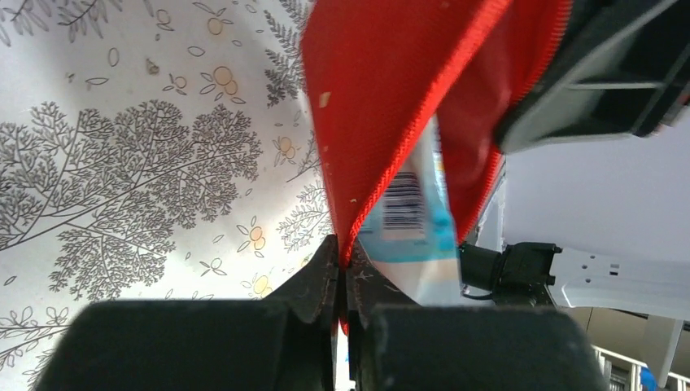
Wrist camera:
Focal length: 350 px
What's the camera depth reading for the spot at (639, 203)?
~0.653 m
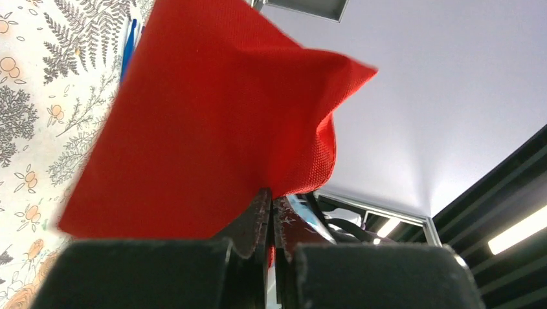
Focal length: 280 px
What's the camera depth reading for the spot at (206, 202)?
~0.139 m
